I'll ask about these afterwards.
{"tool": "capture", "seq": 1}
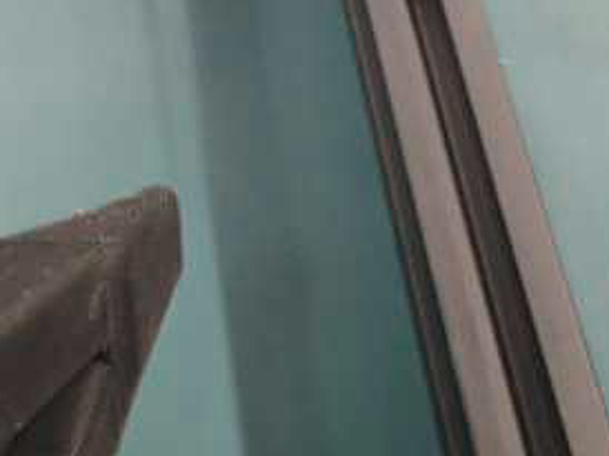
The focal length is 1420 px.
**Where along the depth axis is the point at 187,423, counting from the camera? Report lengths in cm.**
About 22.7cm.

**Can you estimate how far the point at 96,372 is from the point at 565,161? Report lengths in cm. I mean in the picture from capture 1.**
approx 14.3cm

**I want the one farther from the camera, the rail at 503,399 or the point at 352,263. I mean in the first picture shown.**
The point at 352,263 is further away.

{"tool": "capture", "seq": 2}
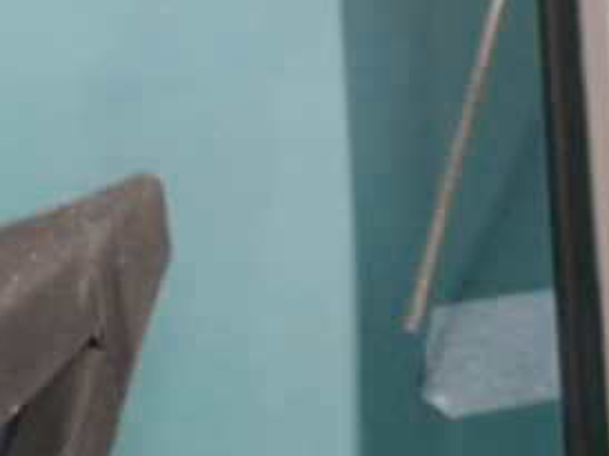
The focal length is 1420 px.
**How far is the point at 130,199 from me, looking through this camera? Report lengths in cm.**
It's about 15.4cm away.

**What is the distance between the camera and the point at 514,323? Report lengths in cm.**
Roughly 23.0cm from the viewpoint.

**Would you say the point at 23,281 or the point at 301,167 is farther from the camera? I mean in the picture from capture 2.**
the point at 301,167

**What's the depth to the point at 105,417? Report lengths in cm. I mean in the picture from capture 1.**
Its depth is about 14.3cm.

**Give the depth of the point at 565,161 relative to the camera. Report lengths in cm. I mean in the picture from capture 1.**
It's 26.4cm away.

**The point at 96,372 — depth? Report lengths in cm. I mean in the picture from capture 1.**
It's 14.2cm away.

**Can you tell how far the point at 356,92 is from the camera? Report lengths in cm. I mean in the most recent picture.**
The camera is 23.8cm from the point at 356,92.

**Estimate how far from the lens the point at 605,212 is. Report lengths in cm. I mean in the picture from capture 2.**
I'd say 19.8cm.

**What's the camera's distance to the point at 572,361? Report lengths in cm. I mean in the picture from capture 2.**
Depth: 20.3cm.

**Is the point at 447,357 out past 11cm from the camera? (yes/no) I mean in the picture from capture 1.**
yes

